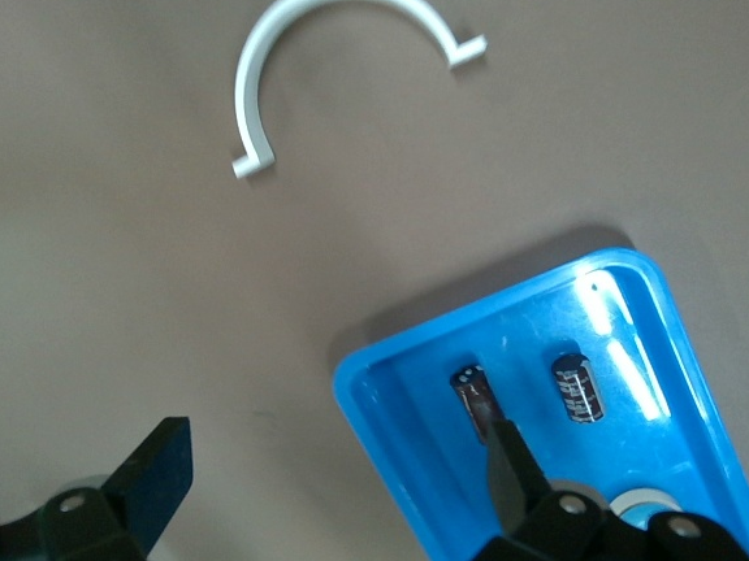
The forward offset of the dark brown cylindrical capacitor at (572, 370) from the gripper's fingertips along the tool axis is 21cm.
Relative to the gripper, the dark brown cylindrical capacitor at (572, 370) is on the right.
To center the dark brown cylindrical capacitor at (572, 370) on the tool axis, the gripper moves 16cm right and 4cm down.
